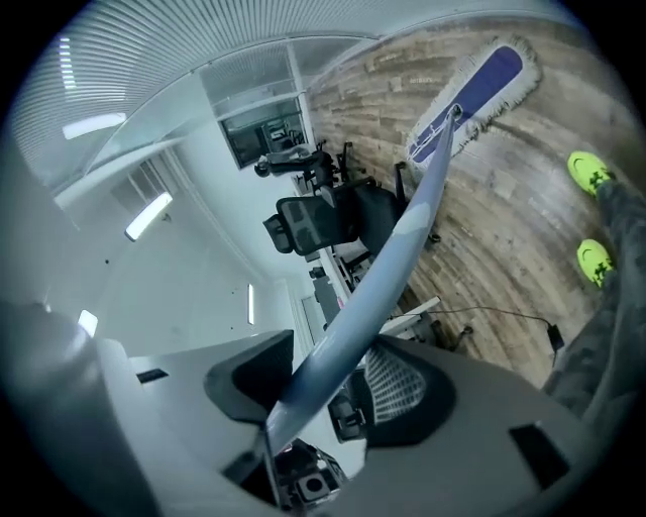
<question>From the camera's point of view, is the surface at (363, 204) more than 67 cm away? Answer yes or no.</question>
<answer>Yes.</answer>
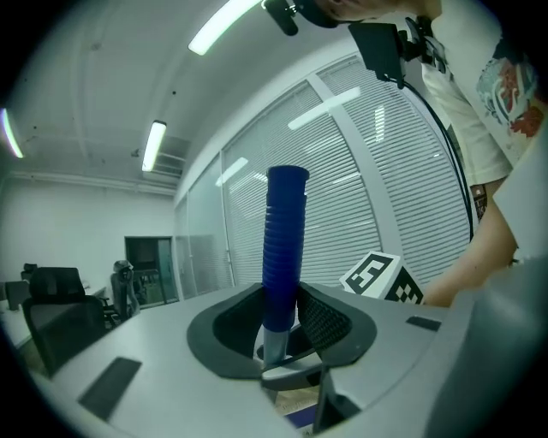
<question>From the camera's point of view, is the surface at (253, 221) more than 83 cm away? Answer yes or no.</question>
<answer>Yes.</answer>
